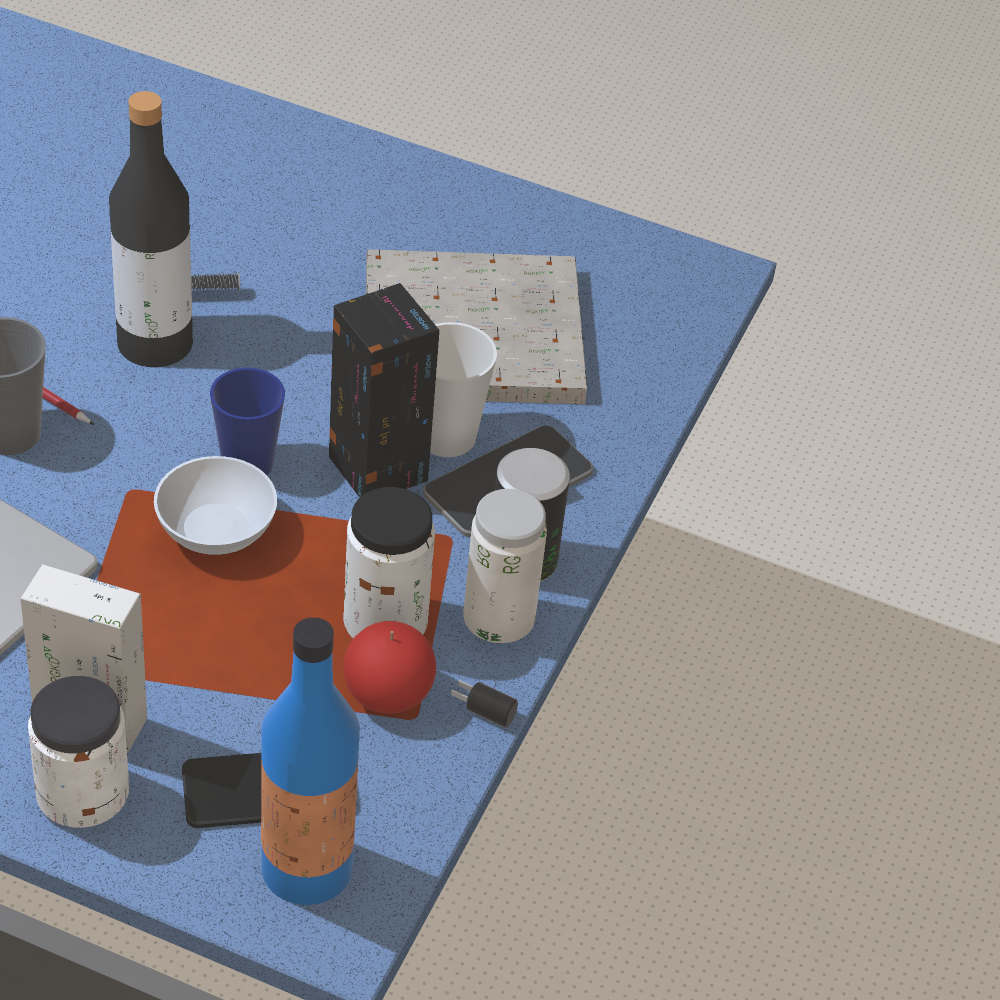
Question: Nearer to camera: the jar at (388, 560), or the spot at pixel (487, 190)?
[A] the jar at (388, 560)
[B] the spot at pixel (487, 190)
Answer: [A] the jar at (388, 560)

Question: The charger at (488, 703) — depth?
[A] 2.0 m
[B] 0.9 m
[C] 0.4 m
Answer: [A] 2.0 m

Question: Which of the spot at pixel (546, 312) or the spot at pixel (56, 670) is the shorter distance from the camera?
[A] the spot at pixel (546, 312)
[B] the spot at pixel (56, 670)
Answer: [B] the spot at pixel (56, 670)

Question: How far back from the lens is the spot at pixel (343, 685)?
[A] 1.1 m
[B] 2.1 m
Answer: [B] 2.1 m

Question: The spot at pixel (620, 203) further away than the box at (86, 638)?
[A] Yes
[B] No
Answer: [A] Yes

